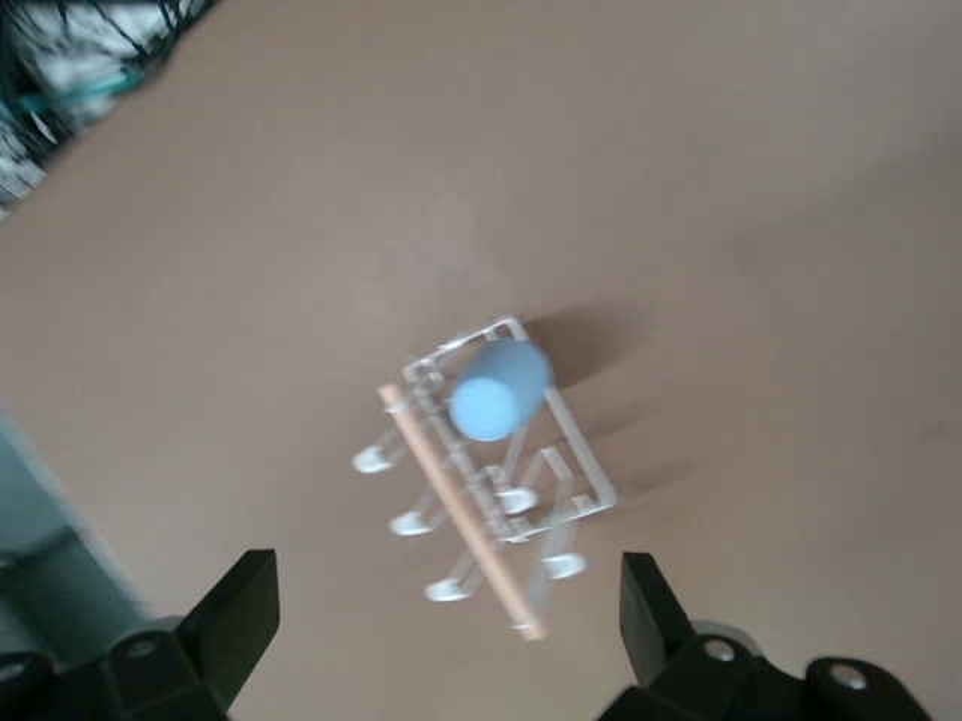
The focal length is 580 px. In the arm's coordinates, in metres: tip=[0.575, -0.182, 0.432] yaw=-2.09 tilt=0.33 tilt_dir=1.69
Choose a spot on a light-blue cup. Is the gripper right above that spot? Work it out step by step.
Light-blue cup: at (499, 391)
Going straight down, the gripper lands at: (591, 308)
Gap right in the picture ≈ -0.053 m
Gap up in the picture ≈ -0.035 m
Picture right, in the arm's axes = (cos(yaw), sin(yaw)) = (cos(-2.09), sin(-2.09)) = (-0.496, -0.868)
Picture up, in the arm's axes = (-sin(yaw), cos(yaw)) = (0.868, -0.496)
Move = gap right · picture right + gap up · picture up = -0.053 · (-0.496, -0.868) + (-0.035) · (0.868, -0.496) = (-0.004, 0.063) m
New position = tip + move = (0.575, -0.182) + (-0.004, 0.063) = (0.571, -0.119) m
Length of the move = √((-0.004)² + 0.063²) = 0.063 m
Lined up (within 0.02 m)? 0.063 ≥ 0.02, so no
